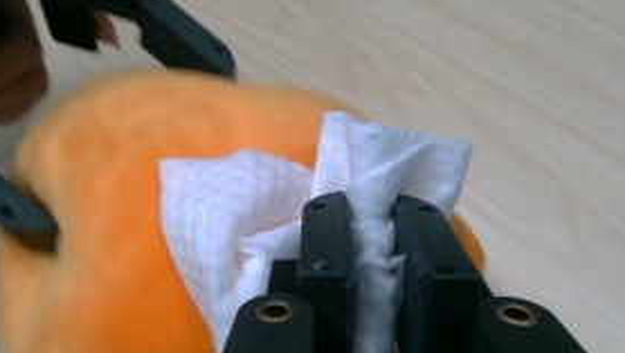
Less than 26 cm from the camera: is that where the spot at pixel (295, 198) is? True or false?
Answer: true
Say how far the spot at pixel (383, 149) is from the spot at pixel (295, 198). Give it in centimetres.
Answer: 2.4
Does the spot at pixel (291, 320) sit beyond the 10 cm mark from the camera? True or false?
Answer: false
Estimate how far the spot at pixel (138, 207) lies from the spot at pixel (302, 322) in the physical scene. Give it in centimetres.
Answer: 7.3
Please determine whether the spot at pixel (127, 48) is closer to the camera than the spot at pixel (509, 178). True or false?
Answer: false
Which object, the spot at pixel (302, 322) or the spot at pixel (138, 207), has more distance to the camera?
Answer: spot at pixel (138, 207)
